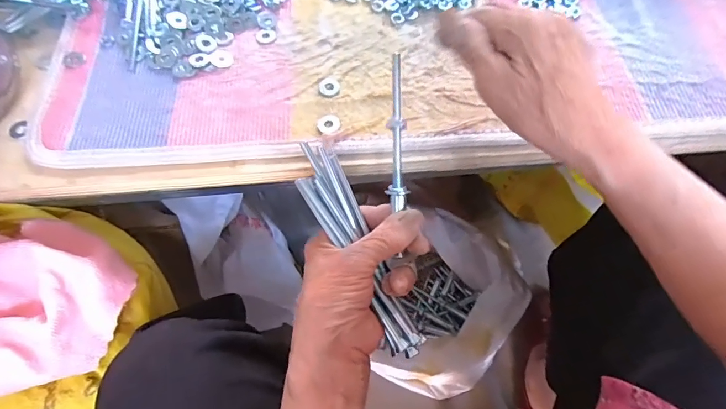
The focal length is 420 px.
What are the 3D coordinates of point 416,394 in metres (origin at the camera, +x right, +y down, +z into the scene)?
(0.091, 0.325, 0.713)

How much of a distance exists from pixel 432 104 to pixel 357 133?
0.07 m

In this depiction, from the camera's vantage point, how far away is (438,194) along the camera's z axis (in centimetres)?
78.5

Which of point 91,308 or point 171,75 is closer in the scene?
point 91,308

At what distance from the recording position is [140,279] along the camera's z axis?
39.3cm

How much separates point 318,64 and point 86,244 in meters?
0.26

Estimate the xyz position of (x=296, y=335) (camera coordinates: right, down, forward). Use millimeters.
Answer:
(-44, 87, 277)

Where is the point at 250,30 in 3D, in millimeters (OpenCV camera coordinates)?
(-111, -172, 412)

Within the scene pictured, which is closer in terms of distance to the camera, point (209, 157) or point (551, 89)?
point (551, 89)

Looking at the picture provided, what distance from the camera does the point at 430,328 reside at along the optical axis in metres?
0.68

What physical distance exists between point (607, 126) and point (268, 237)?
1.454ft

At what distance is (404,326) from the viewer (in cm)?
30.3

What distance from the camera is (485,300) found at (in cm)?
60.7

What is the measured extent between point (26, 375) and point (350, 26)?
409 millimetres

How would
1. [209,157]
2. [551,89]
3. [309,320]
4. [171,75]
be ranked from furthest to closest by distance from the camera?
[171,75], [209,157], [309,320], [551,89]

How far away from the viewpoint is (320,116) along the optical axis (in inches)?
14.19

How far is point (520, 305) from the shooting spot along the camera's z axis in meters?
0.60

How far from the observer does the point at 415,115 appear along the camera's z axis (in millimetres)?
361

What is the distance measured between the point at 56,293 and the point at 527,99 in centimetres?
38.2

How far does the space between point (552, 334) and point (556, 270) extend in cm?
9.7

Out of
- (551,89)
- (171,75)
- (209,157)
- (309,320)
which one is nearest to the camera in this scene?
(551,89)

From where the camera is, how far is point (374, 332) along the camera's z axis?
0.950ft

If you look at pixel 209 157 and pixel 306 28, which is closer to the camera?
pixel 209 157
